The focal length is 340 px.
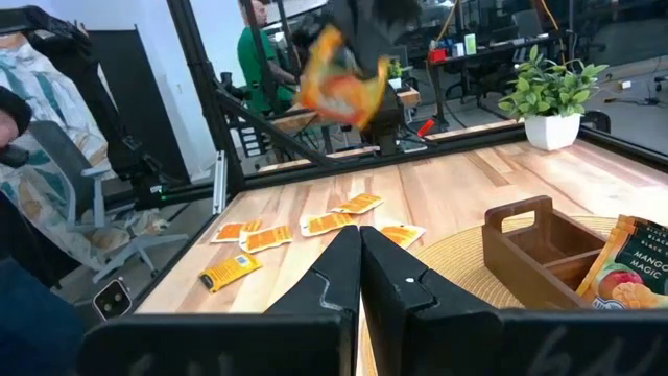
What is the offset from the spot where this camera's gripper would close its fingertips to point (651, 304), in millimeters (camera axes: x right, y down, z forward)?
(192, 57, 103)

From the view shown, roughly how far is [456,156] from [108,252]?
2951mm

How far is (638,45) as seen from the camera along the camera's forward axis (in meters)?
4.130

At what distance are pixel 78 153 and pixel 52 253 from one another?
0.756 meters

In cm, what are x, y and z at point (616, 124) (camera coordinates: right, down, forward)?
(261.5, -55.7, 307.3)

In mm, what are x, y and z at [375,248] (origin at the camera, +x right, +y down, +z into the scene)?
(11, 16, 87)

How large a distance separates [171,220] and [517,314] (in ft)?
12.189

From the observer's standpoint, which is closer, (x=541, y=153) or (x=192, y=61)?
(x=541, y=153)

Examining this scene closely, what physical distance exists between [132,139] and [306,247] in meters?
0.597

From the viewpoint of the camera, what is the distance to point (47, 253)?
2.403 m

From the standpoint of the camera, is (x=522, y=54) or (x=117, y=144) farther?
(x=522, y=54)

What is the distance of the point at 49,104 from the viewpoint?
240.0 cm

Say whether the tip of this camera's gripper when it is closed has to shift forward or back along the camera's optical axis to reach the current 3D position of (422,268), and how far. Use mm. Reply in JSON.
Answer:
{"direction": "back", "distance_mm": 35}

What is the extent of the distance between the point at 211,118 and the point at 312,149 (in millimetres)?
235

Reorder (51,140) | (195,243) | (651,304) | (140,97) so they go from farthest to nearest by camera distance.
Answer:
(140,97)
(51,140)
(195,243)
(651,304)

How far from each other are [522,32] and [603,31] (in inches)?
40.61

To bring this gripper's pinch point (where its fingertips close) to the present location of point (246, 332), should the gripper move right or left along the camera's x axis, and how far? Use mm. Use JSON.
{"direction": "left", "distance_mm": 19}

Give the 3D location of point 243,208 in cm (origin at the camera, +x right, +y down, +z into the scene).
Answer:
(-18.4, 4.7, 70.8)

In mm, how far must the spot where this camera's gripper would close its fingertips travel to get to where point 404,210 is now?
438

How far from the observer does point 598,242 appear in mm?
290

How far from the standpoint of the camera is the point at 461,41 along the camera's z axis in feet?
13.199

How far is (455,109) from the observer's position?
437.3 cm

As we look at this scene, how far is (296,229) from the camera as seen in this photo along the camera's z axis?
553 millimetres

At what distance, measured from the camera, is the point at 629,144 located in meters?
0.544

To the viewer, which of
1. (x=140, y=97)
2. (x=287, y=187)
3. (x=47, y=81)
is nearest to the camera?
(x=287, y=187)

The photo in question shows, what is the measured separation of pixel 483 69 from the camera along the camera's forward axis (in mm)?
4216

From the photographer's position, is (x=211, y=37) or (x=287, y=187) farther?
(x=211, y=37)
